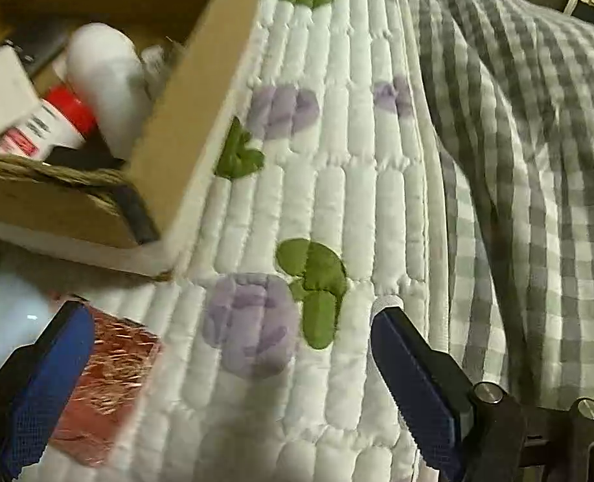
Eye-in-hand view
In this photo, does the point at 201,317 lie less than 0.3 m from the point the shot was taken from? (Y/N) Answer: Y
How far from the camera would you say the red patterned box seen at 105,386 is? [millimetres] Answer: 147
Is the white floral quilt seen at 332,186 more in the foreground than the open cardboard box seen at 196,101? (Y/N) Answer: N
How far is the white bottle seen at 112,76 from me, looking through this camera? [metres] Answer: 0.181
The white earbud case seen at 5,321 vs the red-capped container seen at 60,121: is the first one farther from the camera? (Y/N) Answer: N
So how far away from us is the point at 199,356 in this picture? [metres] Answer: 0.162
